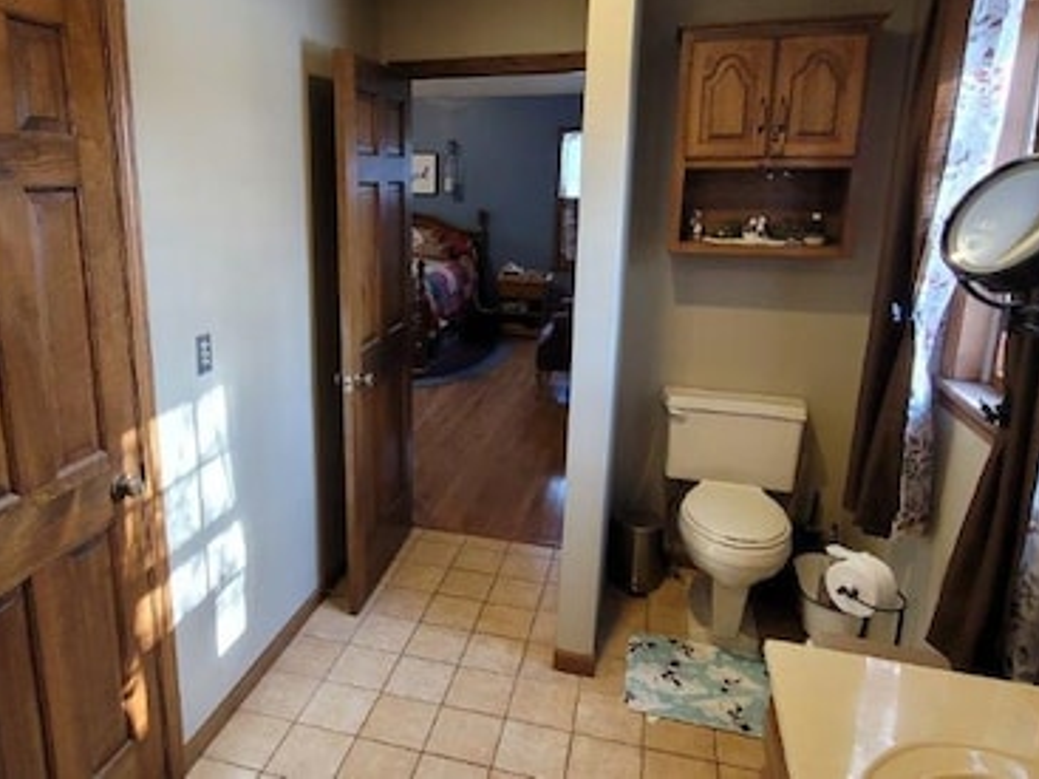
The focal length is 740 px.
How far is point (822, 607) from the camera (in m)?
2.520
